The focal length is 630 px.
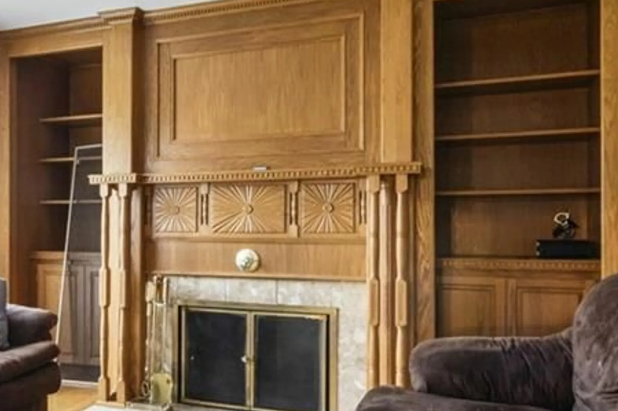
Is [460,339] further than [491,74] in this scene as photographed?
No

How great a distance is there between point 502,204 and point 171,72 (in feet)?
6.88

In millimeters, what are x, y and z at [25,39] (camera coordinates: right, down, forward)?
(-1965, -1171, 4127)

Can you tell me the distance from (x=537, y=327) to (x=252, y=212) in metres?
1.60

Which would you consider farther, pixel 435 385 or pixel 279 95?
pixel 279 95

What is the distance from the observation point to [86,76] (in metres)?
4.77

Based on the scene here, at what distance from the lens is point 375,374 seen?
3559 millimetres

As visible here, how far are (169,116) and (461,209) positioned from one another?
1824 millimetres

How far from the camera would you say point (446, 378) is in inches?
99.1

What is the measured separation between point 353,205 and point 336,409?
1.16 m

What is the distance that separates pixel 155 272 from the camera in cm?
392

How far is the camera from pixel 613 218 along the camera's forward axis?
340 cm

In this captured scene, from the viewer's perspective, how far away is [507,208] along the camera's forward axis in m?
3.97

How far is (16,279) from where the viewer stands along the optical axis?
4.15m

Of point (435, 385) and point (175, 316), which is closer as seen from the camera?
point (435, 385)

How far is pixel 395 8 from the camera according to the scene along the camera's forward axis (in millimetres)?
3608

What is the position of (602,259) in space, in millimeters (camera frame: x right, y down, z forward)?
(1342, 268, 3449)

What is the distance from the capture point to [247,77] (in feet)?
12.6

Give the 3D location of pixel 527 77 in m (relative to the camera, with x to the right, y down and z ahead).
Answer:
(1.06, -0.65, 3.65)

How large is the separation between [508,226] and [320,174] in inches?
43.7

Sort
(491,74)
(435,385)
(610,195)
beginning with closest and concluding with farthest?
(435,385) → (610,195) → (491,74)

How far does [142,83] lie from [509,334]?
2.55 meters

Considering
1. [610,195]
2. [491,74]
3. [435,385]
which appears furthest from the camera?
[491,74]
